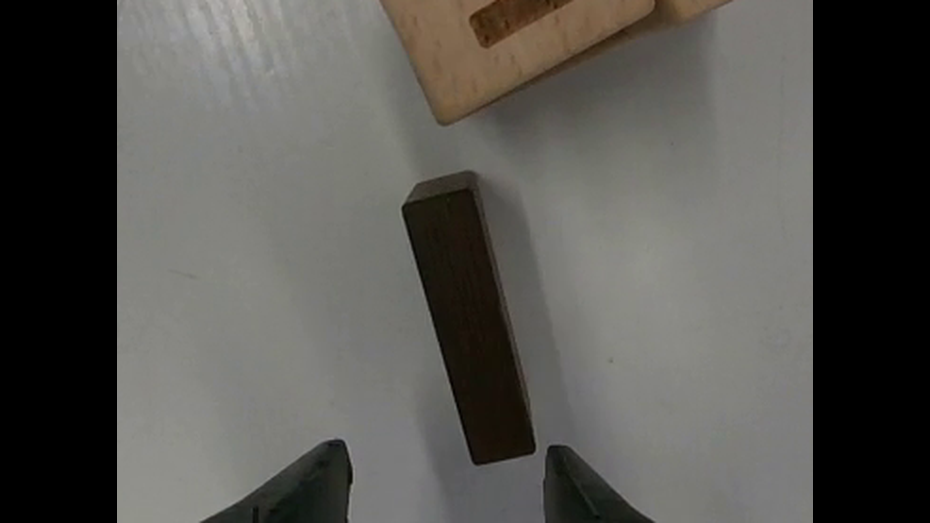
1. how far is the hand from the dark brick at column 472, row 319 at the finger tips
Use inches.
approximately 1.1 in
